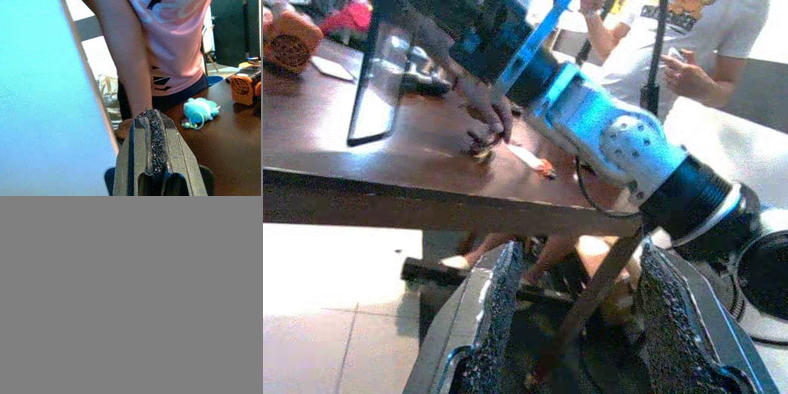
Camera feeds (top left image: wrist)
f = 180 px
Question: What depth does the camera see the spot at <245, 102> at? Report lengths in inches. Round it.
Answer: About 19 inches.

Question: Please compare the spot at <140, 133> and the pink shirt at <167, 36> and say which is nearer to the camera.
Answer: The spot at <140, 133>.

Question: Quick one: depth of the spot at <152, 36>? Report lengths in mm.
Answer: About 464 millimeters.

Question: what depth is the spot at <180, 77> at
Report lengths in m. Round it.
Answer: About 0.60 meters.

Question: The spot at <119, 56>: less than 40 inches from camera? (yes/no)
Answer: Yes.

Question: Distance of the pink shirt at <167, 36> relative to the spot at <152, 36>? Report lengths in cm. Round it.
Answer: About 4 centimeters.

